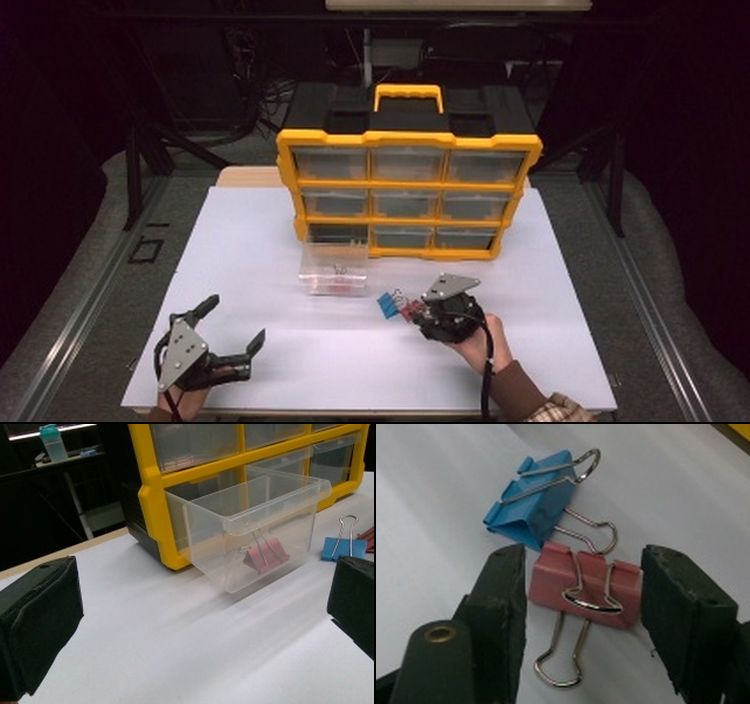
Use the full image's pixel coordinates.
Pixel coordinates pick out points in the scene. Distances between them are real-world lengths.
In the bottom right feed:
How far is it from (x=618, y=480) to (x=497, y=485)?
0.06m

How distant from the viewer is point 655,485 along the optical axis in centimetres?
18.1

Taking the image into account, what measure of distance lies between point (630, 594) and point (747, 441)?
12.9 centimetres

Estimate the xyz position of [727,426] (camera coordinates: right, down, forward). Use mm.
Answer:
(93, -78, 205)

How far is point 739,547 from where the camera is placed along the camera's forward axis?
0.17m

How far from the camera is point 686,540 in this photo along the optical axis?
0.553ft

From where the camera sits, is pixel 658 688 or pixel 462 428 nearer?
pixel 658 688

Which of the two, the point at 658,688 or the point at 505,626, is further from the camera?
the point at 658,688

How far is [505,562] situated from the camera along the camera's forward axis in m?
0.09

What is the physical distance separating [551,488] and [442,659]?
0.10m

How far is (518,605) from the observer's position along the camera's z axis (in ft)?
0.26

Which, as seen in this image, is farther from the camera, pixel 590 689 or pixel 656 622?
pixel 590 689

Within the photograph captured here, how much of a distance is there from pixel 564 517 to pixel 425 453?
0.252 ft

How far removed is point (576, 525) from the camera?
0.547ft

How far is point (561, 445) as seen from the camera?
0.19m

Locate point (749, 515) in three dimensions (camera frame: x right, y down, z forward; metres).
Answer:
(0.091, -0.024, 0.178)

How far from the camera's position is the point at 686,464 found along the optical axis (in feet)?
0.62

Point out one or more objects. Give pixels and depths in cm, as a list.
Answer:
- pink metal binder clip (584, 592): 13.6 cm
